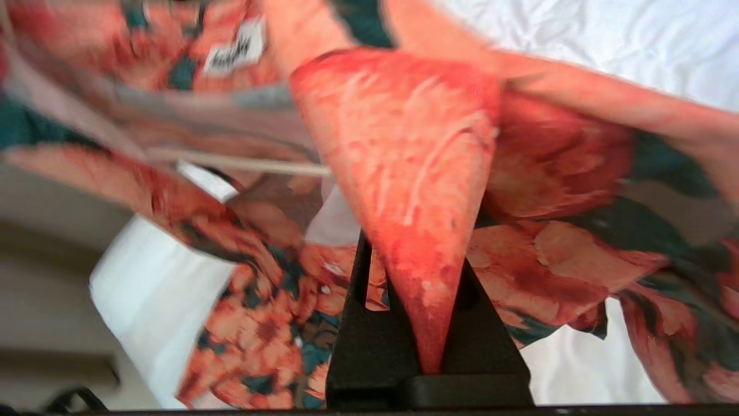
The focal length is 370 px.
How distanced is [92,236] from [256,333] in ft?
2.479

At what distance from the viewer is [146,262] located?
0.654 meters

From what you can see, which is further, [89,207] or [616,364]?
[89,207]

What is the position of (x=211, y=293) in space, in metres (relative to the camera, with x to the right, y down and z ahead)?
(-0.253, 0.138, 0.593)

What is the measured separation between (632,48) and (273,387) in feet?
2.316

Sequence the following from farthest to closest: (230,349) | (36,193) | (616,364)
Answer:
(36,193) > (230,349) > (616,364)

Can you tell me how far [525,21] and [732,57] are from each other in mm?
277

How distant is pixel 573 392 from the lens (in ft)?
1.338

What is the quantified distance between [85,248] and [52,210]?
126mm

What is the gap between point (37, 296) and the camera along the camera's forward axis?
2.829ft

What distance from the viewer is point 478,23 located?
0.630 metres

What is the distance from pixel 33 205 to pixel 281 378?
2.622 ft

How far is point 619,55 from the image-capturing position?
1.752 ft

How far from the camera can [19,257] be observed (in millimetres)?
835

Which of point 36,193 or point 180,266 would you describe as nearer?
point 180,266

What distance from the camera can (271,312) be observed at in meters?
0.530

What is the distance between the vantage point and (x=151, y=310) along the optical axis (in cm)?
61.6

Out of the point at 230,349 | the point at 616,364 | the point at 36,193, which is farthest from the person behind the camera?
the point at 36,193

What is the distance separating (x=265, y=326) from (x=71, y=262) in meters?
0.744

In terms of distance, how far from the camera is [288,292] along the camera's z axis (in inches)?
20.56

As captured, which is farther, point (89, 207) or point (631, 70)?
point (89, 207)

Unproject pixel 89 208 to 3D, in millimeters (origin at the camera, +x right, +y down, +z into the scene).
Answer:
(-750, 2, 982)

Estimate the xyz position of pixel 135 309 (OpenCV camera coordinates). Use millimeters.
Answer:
(-400, 174, 628)
